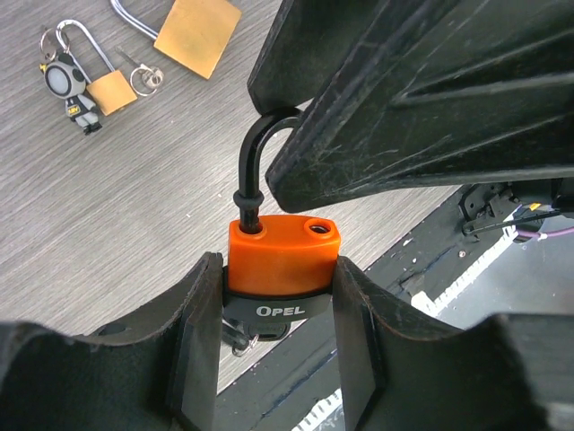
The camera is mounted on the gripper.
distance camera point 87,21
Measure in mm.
From the viewpoint of this photo, point 87,21 is 274mm away.
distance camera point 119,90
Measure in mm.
From the viewpoint of this photo, point 119,90 is 280mm away.
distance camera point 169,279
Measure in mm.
From the viewpoint of this photo, point 169,279 is 335mm away.
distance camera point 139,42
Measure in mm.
From the viewpoint of this photo, point 139,42 is 290mm away.
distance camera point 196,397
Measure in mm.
From the viewpoint of this photo, point 196,397 is 89mm away.
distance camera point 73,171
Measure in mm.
From the viewpoint of this photo, point 73,171 is 289mm away.
